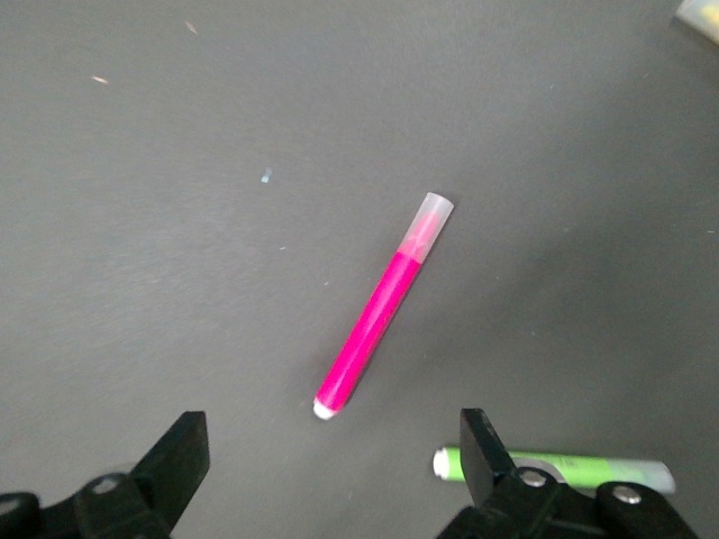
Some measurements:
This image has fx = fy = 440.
- Suppose two grippers wait at opposite side edges of the image. Which one, left or right, has the longer reach to the green pen @ [562, 465]?
- left
- Of the right or left border of the picture, which does the green pen @ [562, 465] sit away from?
- left
